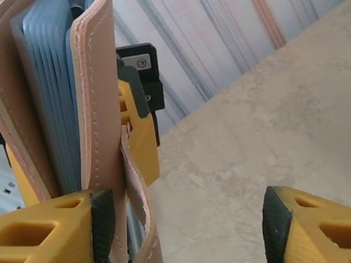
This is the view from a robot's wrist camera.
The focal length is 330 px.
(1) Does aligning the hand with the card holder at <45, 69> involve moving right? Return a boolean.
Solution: False
